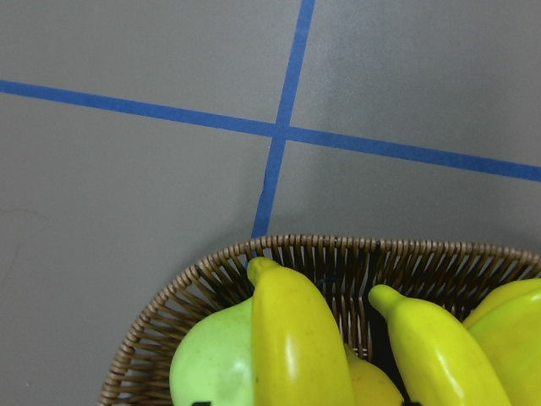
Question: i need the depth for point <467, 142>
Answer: 26.4 centimeters

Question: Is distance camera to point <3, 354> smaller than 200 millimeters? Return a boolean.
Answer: false

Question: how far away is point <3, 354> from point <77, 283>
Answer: 7.0 centimeters

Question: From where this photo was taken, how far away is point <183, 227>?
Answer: 27.1 centimeters

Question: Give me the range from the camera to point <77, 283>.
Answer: 27.2 centimeters

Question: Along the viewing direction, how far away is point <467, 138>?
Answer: 26.4 centimeters

